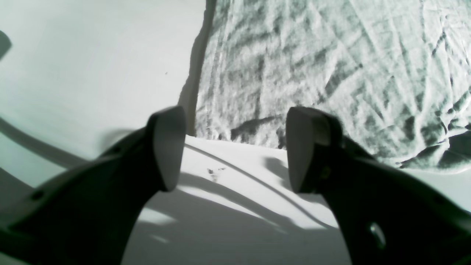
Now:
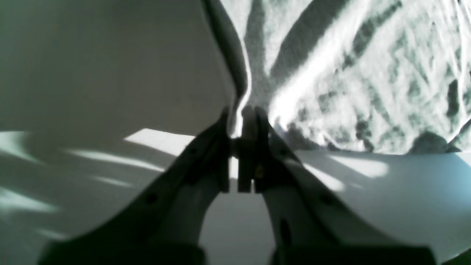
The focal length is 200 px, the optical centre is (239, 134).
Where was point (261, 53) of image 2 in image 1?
[258, 97]
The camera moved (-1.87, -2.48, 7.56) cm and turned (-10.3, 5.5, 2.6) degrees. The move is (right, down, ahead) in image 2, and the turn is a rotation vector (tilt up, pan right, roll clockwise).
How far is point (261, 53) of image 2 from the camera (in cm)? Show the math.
Match in image 1: (258, 97)
Lens distortion: small
Corrected for the turn = (258, 97) rotated by (10.3, -5.5, -2.6) degrees = (237, 58)
Disparity in x = 237 − 261 = -24 px
Pixels from centre = 237 − 239 = -2 px
Depth = (focal length × move right − pixels from centre × move ahead) / disparity = (200 × (-1.87) − (-2) × 7.56) / (-24) = (-374 − (-15.12)) / (-24) = -358.88 / (-24) = 15.0 cm
